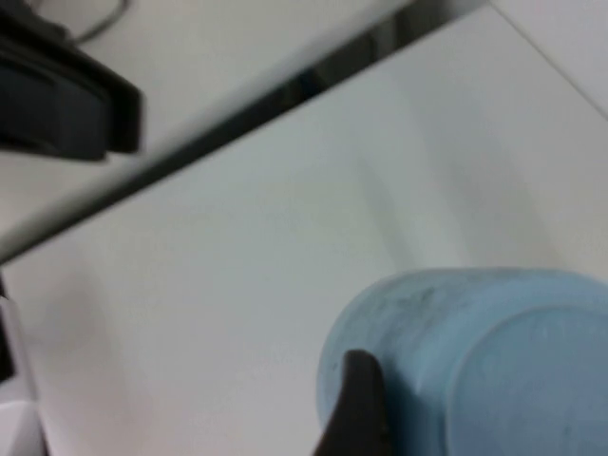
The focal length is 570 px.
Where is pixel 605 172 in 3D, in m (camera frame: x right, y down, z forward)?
(0.278, -0.062, 0.533)

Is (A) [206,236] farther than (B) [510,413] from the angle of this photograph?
Yes

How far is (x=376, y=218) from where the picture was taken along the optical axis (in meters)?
0.553

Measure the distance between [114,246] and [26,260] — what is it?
0.097 metres

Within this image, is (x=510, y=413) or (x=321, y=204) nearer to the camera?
(x=510, y=413)

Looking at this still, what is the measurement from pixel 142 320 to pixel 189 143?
206 mm

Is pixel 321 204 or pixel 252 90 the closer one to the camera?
pixel 321 204

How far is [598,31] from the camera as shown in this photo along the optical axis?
0.538 meters

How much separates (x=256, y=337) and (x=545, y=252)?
267 mm

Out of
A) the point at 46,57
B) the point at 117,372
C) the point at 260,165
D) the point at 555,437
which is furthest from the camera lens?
the point at 260,165

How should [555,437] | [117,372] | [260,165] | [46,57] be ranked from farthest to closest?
[260,165], [117,372], [46,57], [555,437]

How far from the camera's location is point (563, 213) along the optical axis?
524 millimetres

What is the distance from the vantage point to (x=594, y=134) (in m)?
0.551

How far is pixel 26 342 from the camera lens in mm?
562

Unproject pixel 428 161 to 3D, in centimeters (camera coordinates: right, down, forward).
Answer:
(12.5, -7.9, 57.0)

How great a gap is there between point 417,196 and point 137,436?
33.6cm

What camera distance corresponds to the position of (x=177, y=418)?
0.505 meters

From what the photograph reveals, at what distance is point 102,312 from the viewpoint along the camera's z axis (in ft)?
1.845

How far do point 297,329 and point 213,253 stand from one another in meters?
0.119

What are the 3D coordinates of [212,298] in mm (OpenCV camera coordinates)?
(-85, 55, 547)

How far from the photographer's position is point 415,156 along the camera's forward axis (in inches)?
22.61

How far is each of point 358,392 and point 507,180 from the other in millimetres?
493

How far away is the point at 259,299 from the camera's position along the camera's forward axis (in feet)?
1.768
